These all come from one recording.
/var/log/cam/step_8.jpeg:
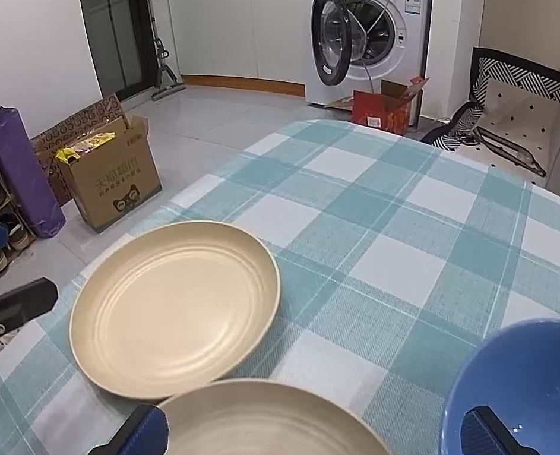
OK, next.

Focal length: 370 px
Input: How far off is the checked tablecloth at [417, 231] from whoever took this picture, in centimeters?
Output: 37.9 cm
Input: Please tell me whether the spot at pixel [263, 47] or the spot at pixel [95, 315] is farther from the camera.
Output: the spot at pixel [263, 47]
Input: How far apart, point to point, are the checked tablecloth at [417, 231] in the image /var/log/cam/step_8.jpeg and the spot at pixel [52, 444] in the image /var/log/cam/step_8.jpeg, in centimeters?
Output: 41.4 cm
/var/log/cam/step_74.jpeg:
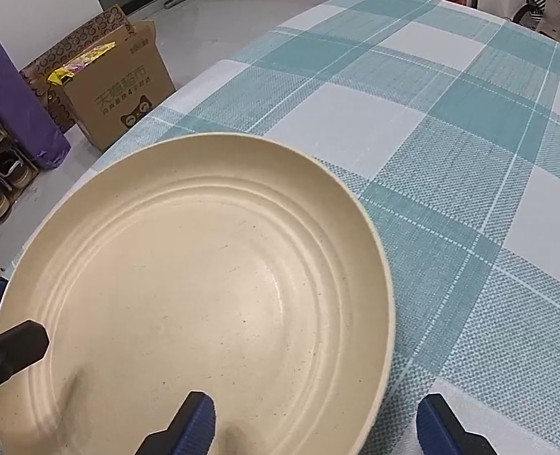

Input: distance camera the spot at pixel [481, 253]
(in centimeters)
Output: 14.9 cm
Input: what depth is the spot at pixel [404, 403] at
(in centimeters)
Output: 11.9 cm
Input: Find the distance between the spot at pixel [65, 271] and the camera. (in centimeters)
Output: 17.9 cm
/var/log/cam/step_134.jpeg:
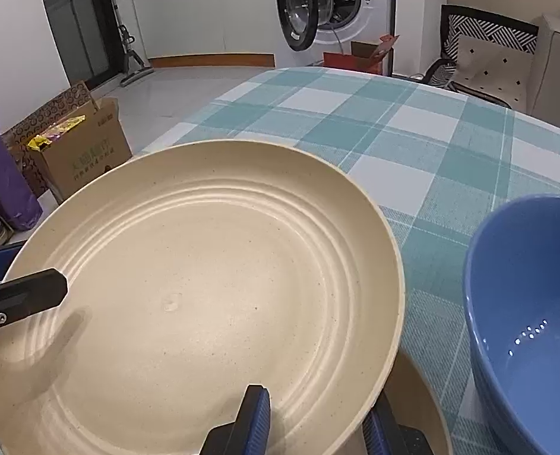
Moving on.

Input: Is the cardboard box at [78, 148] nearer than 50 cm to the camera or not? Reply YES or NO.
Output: NO
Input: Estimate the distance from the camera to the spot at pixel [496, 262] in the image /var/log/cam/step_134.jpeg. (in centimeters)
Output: 15.8 cm
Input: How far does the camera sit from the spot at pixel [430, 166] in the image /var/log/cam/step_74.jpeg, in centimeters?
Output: 18.6 cm
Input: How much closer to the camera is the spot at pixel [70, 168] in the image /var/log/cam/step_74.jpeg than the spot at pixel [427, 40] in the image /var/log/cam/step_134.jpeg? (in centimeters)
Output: 39.5 cm
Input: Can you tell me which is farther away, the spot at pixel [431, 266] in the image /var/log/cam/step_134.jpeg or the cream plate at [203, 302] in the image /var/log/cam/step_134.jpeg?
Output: the spot at pixel [431, 266] in the image /var/log/cam/step_134.jpeg
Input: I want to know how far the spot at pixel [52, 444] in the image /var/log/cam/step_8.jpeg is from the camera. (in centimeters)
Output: 22.0 cm
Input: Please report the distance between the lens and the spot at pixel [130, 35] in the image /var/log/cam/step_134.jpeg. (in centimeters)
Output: 223.4 cm
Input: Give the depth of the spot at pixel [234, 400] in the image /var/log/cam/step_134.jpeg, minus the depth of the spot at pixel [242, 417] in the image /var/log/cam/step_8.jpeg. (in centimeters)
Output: -9.4 cm
